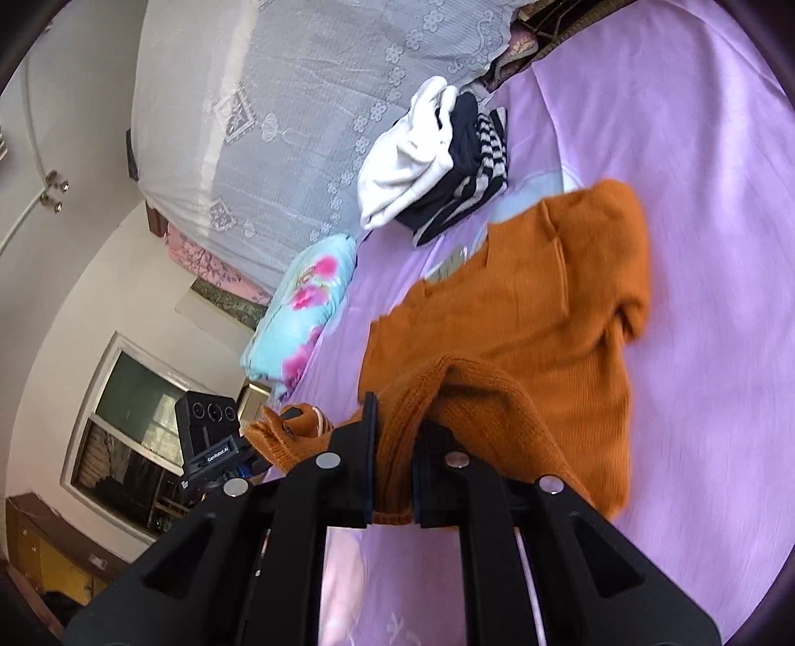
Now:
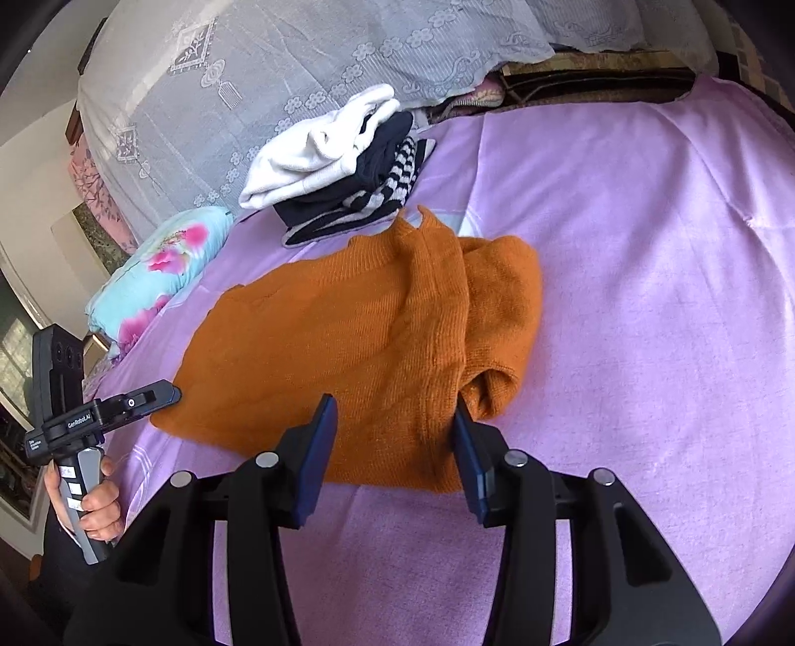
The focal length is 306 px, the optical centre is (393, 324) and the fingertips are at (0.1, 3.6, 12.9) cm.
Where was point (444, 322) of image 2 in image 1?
[576, 272]
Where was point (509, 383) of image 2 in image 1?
[640, 308]
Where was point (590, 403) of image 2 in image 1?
[707, 307]
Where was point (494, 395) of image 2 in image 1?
[632, 322]
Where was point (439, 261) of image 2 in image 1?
[558, 222]
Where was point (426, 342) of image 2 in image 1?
[569, 295]
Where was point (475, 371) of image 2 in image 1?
[611, 306]
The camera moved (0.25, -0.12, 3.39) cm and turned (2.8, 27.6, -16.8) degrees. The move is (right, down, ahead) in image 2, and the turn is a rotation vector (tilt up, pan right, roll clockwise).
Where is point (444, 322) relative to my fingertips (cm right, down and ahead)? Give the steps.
Match in image 1: (576, 272)
Lens distortion: too large to triangulate
Depth by eye ≈ 13.5 cm
Right of the camera = (x - centre x) × depth / focal length = (444 - 393) × 13.5 / 306 = 2.2 cm
Down from the camera = (y - centre y) × depth / focal length = (322 - 324) × 13.5 / 306 = -0.1 cm
Offset = (right, down, depth) - fingertips = (2.2, -0.1, 13.5) - (0.1, 3.6, 12.9) = (2.1, -3.7, 0.6) cm
Is that point where the fingertips would close? no
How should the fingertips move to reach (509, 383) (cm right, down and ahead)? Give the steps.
Match in image 1: (640, 308)
Lens distortion: too large to triangulate
Depth by eye ≈ 12.7 cm
Right of the camera ≈ 5.1 cm
Down from the camera ≈ 2.6 cm
Offset = (right, down, depth) - fingertips = (5.1, 2.6, 12.7) - (0.1, 3.6, 12.9) = (5.0, -1.0, -0.2) cm
Is that point where the fingertips would close? maybe
